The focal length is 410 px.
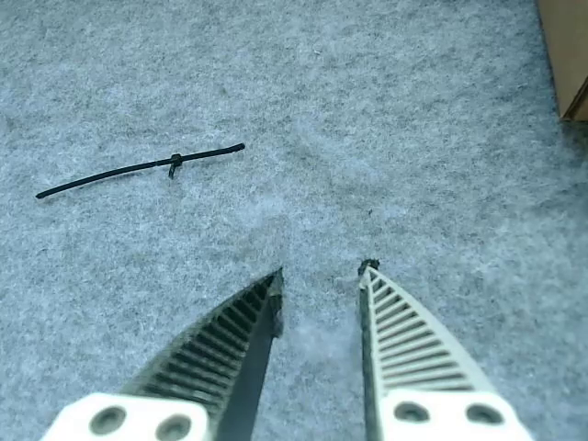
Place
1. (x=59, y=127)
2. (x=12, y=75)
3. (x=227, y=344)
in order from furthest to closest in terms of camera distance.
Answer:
(x=12, y=75) → (x=59, y=127) → (x=227, y=344)

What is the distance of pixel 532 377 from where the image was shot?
13.8 centimetres

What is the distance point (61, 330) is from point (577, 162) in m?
0.223

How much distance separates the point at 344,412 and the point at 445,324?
4.7cm

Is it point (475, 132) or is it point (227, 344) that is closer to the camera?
point (227, 344)

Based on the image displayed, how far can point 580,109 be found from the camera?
0.158m

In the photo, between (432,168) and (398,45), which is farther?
(398,45)

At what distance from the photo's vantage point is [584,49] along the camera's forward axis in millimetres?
140

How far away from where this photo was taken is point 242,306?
0.119 m

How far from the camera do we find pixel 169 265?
0.182 m

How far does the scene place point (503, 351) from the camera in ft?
0.467

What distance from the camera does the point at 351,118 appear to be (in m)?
0.189

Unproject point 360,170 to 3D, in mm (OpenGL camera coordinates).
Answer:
(29, 21, -179)

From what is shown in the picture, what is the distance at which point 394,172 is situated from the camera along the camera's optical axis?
0.574 ft

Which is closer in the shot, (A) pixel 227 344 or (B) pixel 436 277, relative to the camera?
(A) pixel 227 344

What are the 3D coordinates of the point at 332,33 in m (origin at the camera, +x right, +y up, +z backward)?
(0.019, 0.094, -0.210)

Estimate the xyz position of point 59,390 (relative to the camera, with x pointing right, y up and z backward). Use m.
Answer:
(-0.097, -0.070, -0.172)

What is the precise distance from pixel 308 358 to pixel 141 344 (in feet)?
0.230

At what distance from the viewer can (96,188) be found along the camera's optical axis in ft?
0.674

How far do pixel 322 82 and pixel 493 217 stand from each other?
0.325ft

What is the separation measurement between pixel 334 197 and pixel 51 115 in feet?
0.554

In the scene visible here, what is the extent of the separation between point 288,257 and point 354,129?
66 mm

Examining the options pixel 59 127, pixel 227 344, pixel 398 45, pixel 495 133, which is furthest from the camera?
pixel 59 127
